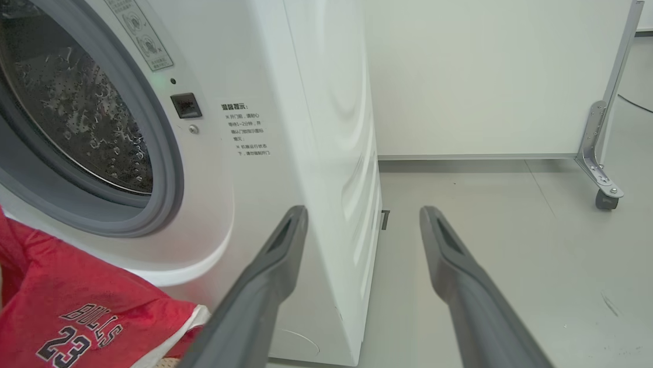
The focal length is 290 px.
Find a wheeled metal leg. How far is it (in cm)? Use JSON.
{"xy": [610, 193], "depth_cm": 69.6}
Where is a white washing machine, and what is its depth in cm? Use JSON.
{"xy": [174, 90], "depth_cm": 24.6}
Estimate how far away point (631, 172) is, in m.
0.838
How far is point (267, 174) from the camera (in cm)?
25.9
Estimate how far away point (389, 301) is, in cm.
61.4
